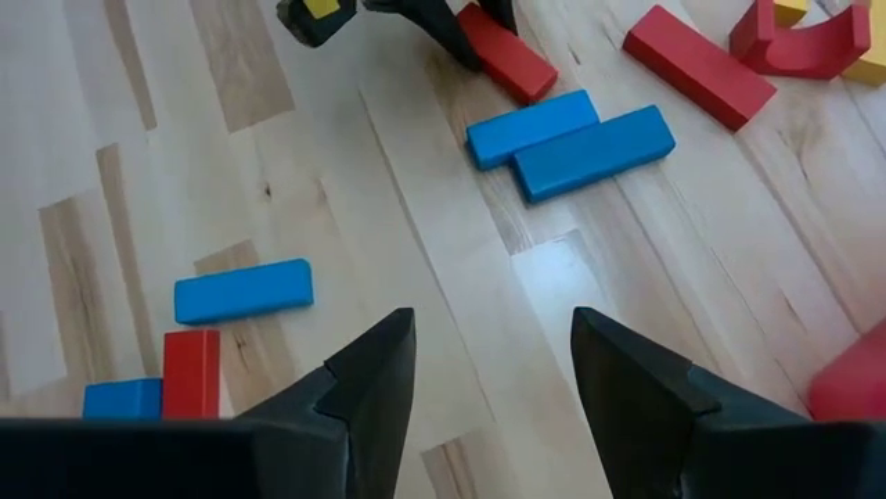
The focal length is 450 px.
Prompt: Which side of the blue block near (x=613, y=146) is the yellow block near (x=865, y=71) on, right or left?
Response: right

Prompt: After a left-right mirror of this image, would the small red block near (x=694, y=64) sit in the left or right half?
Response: left

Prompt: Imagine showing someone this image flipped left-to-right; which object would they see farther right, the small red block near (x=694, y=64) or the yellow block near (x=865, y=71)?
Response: the small red block

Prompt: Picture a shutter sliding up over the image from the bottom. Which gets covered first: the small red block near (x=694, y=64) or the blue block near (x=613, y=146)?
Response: the blue block

